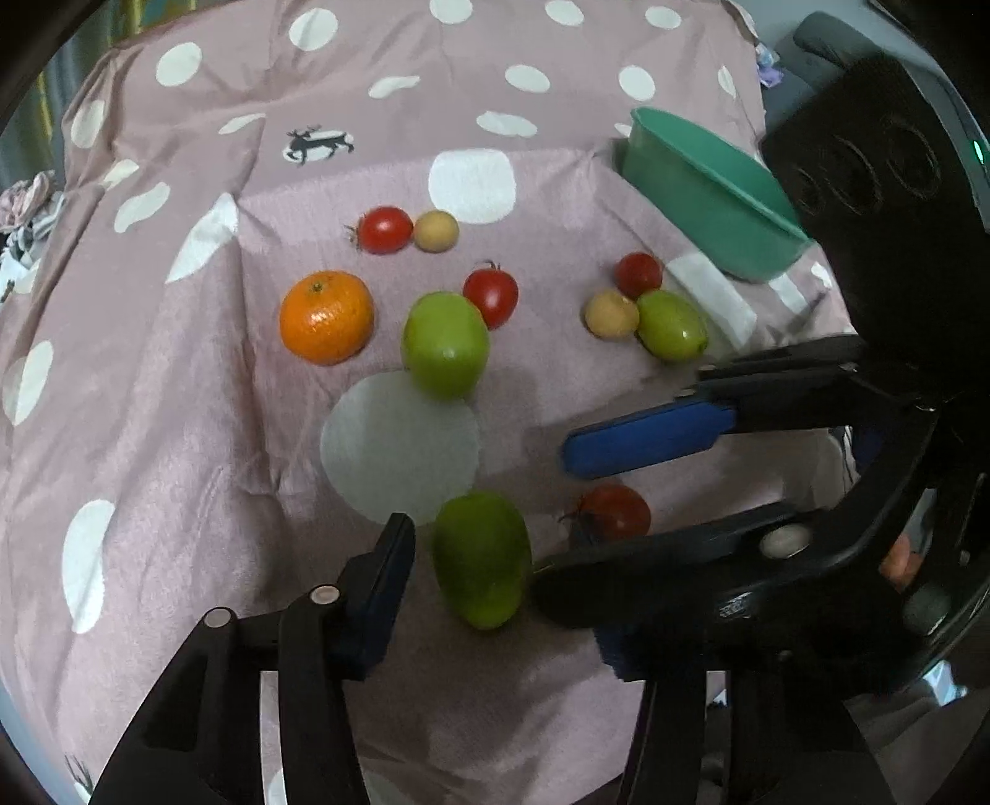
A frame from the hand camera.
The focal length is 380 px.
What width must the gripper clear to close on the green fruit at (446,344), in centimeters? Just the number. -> 3.7
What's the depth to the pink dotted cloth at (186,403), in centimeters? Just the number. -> 11.7
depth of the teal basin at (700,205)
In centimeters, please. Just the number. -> 20.8
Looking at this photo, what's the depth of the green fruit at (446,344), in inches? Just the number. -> 5.7
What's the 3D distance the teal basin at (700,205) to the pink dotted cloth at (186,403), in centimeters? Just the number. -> 32.0
